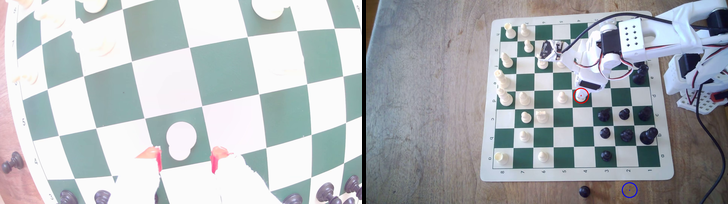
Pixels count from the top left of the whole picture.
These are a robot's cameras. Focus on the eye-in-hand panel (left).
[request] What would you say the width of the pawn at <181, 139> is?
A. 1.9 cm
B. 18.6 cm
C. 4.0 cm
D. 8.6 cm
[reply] A
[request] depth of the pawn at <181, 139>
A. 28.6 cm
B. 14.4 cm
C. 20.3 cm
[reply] B
